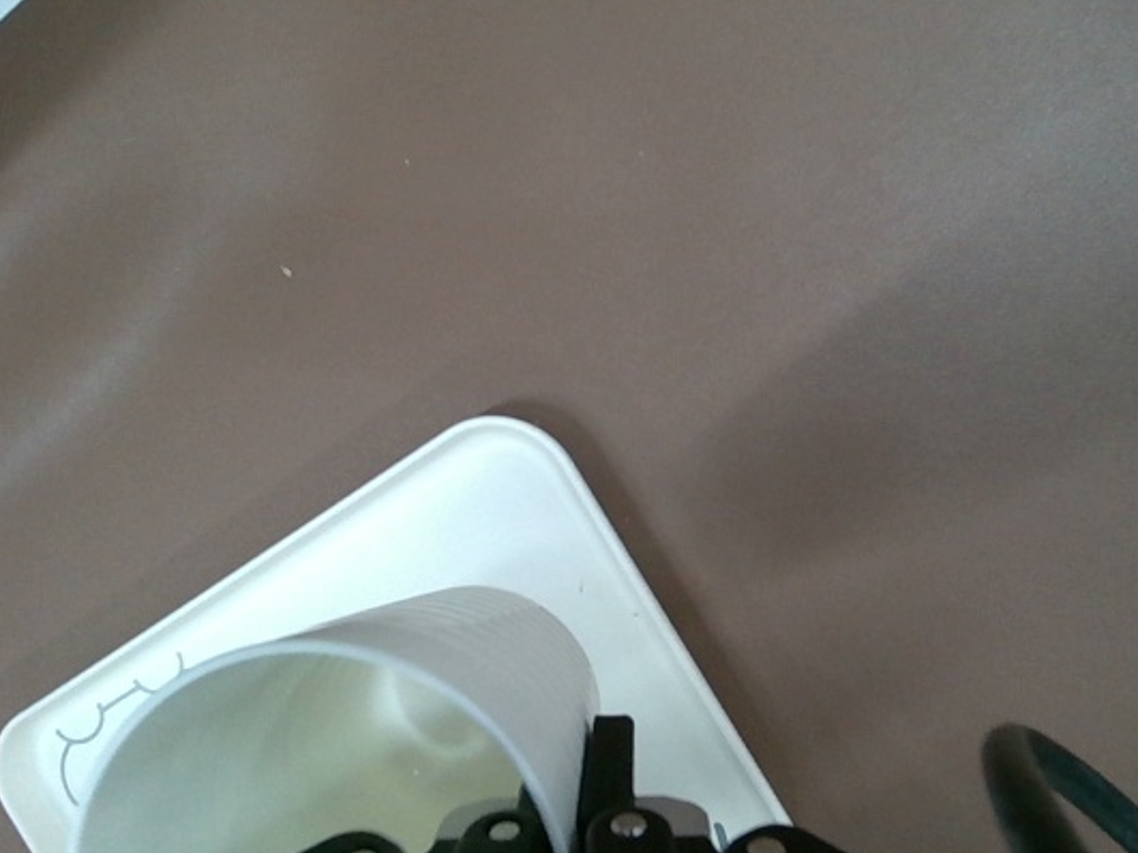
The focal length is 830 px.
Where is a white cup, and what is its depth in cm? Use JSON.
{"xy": [380, 721], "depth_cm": 19.7}
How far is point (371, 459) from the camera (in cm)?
32.3
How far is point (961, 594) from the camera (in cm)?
28.5
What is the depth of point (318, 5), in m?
0.306
